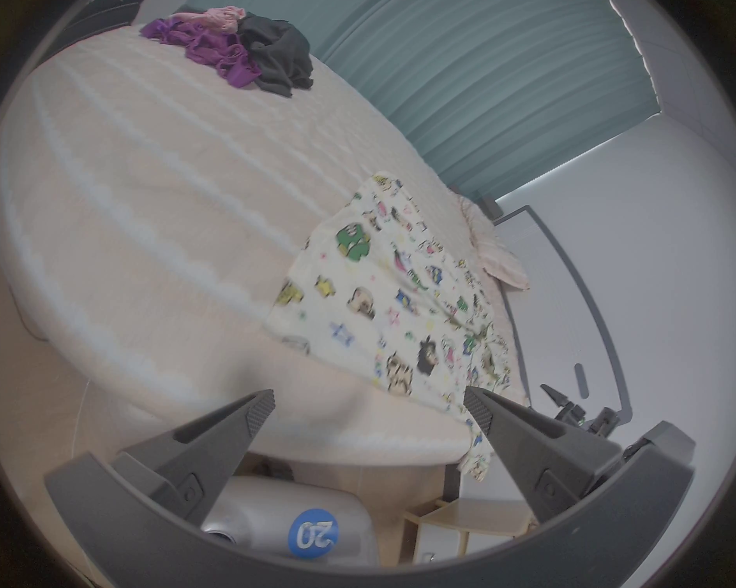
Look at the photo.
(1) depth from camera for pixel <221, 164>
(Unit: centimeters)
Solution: 15.7 cm
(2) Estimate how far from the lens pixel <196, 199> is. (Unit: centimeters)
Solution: 13.0 cm
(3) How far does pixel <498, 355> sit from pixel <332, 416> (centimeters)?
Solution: 54.1 cm
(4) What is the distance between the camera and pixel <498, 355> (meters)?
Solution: 0.503 m
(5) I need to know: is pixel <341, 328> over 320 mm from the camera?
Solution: no
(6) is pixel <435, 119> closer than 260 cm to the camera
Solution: yes
